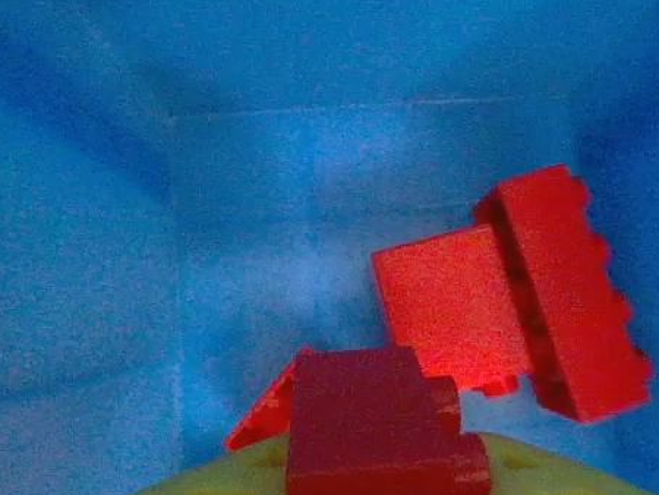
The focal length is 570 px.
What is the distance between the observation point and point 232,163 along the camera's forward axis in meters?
0.175

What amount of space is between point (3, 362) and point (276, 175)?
96mm

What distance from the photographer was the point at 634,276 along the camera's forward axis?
141 mm

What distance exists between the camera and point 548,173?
0.144 meters

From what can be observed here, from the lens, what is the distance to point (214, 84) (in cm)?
15.8

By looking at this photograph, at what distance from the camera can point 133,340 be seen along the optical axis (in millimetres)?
142

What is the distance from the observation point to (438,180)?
0.571ft

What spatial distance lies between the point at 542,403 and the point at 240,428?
8.4 centimetres

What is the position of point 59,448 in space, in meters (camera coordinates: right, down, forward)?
(-0.050, 0.037, 0.110)

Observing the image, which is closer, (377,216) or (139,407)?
(139,407)

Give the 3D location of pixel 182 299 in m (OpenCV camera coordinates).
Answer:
(-0.043, 0.015, 0.173)

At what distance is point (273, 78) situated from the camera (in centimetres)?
15.7

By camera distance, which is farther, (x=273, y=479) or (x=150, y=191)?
(x=150, y=191)

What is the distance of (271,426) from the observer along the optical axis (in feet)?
0.479

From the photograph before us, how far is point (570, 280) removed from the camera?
0.452ft

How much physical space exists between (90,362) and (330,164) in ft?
0.289

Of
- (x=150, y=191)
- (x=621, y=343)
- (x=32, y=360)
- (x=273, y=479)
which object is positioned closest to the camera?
(x=273, y=479)

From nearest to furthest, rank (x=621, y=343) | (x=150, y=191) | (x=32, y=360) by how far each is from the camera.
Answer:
(x=32, y=360), (x=621, y=343), (x=150, y=191)

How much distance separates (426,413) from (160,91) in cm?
12.2

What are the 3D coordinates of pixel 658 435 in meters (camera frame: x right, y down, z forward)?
(0.084, 0.048, 0.136)

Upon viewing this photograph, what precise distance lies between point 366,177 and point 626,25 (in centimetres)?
8.1

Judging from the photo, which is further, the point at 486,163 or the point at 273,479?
the point at 486,163

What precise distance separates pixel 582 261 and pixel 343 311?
0.069 meters
